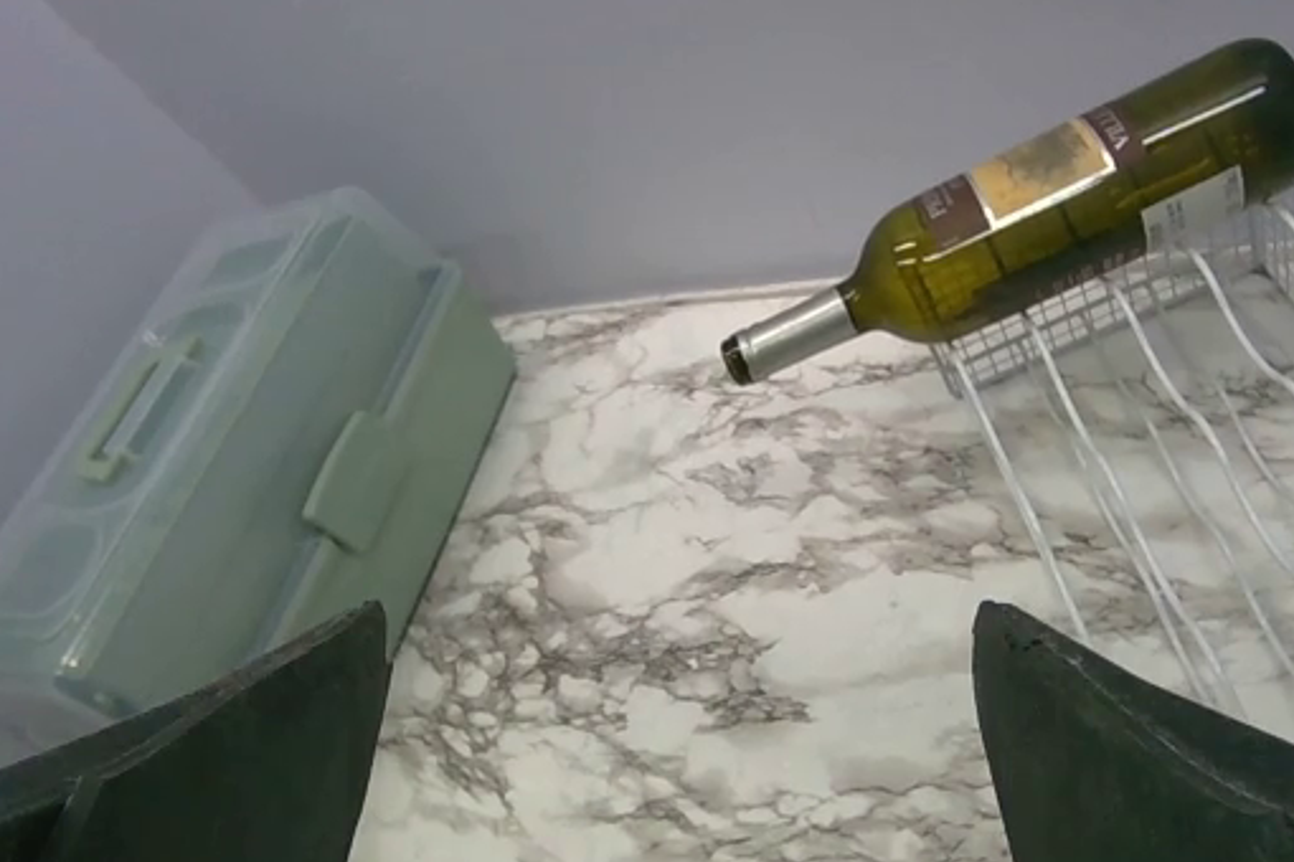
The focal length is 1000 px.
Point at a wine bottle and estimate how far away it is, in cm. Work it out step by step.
Position in the image: (1219, 135)
Opposite edges: (986, 163), (1050, 295)
Span in the image = sqrt((1050 - 986)^2 + (295 - 163)^2) = 147 px
True span: about 7.0 cm
Distance from the camera = focal length * true span / span in the image = 1000 * 7.0 / 147 = 47.6 cm
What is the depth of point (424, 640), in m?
0.738
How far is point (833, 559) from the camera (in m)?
0.613
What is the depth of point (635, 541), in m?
0.696
